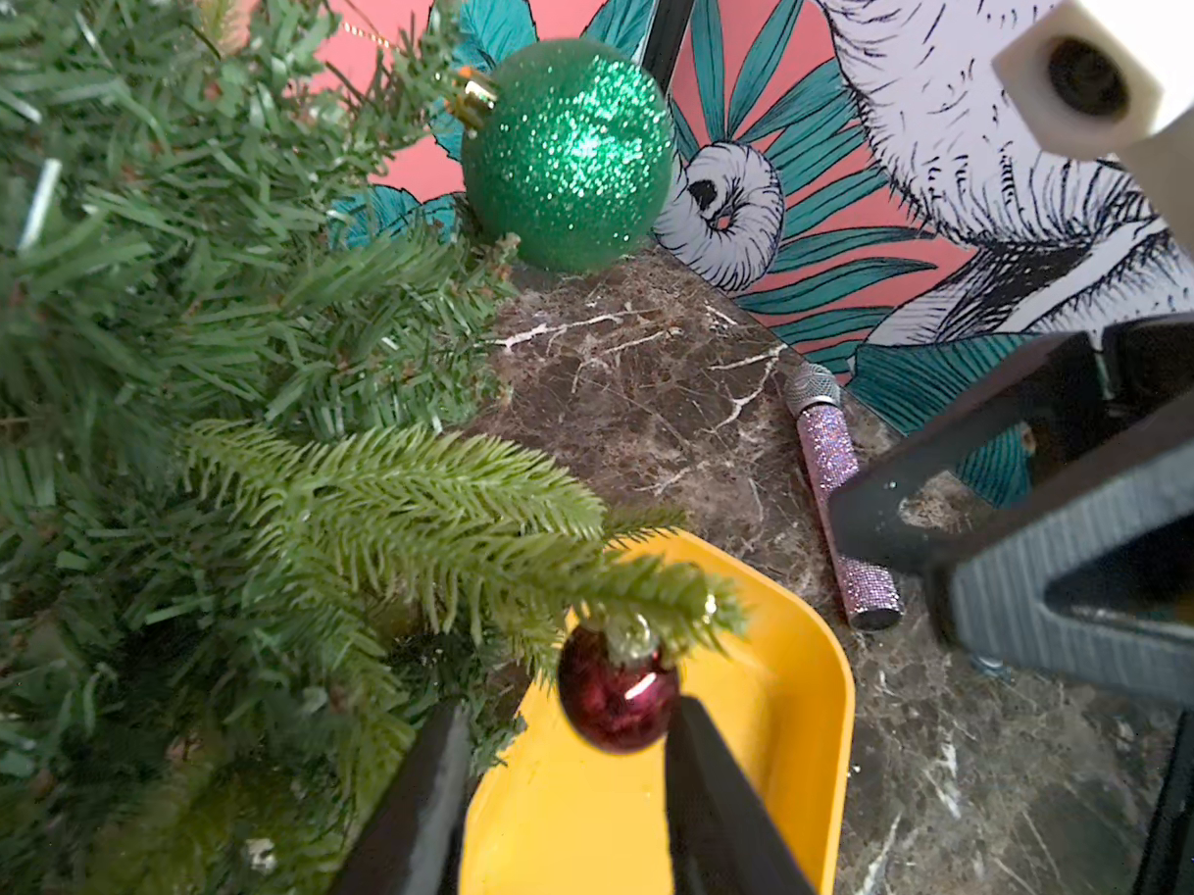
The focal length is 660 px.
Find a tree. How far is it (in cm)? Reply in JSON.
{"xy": [85, 550], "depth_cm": 15.6}
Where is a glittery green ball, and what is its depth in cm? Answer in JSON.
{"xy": [570, 149], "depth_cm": 16.1}
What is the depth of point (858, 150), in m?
0.68
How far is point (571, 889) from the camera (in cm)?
33.6
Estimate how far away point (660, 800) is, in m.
0.38
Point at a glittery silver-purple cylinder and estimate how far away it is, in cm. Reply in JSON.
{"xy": [870, 594], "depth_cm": 47.6}
